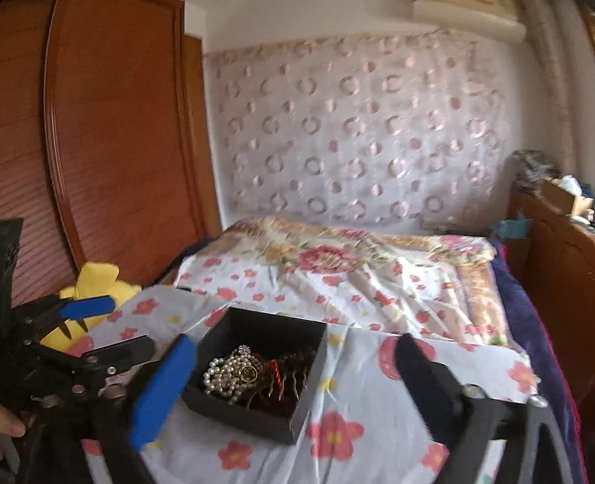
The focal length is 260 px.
Operator: How far is the surface at (440, 393) from me, looking through this camera in inches?
Robot: 2.5 inches.
Operator: Of the surface at (347, 433) and the surface at (388, 109), is the latter farther from the camera?
Robot: Yes.
Operator: camera to the surface at (342, 432) distance pls
Answer in inches.
Robot: 8.0 inches.
Operator: What distance is there between the surface at (440, 393) and the surface at (478, 248) in inches?
Robot: 48.8 inches.
Operator: Camera distance of the surface at (478, 248) in inches?
Robot: 39.8 inches.
